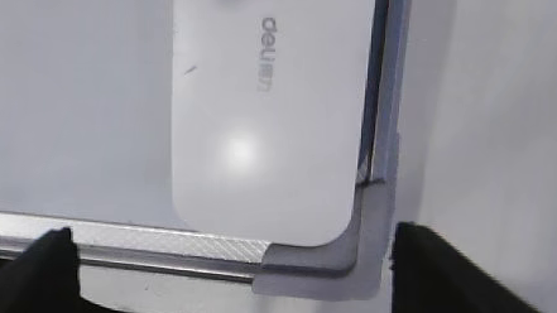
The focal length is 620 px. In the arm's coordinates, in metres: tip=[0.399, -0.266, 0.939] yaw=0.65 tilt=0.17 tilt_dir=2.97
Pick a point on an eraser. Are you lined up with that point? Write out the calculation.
Eraser: pixel (273, 46)
Where the gripper would land: (257, 137)
Offset right in the picture ~ 0.004 m
Offset up in the picture ~ 0.030 m
Picture right, in the arm's axes = (cos(yaw), sin(yaw)) = (cos(0.65), sin(0.65)) = (0.796, 0.605)
Picture up, in the arm's axes = (-sin(yaw), cos(yaw)) = (-0.605, 0.796)
Move = offset right * picture right + offset up * picture up = 0.004 * (0.796, 0.605) + 0.030 * (-0.605, 0.796) = (-0.015, 0.026) m
Target = tip + move = (0.399, -0.266) + (-0.015, 0.026) = (0.384, -0.240) m
Length of the move = sqrt((-0.015)**2 + 0.026**2) = 0.030 m
Lined up (within 0.02 m)? 0.030 >= 0.02, so no
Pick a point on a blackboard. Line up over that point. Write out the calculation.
Blackboard: pixel (22, 222)
Where the gripper would land: (257, 137)
Offset right in the picture ~ -0.098 m
Offset up in the picture ~ -0.050 m
Picture right, in the arm's axes = (cos(yaw), sin(yaw)) = (cos(0.65), sin(0.65)) = (0.796, 0.605)
Picture up, in the arm's axes = (-sin(yaw), cos(yaw)) = (-0.605, 0.796)
Move = offset right * picture right + offset up * picture up = -0.098 * (0.796, 0.605) + (-0.050) * (-0.605, 0.796) = (-0.048, -0.099) m
Target = tip + move = (0.399, -0.266) + (-0.048, -0.099) = (0.351, -0.365) m
Length of the move = sqrt((-0.048)**2 + (-0.099)**2) = 0.110 m
Lined up already (within 0.02 m)? 0.110 >= 0.02, so no
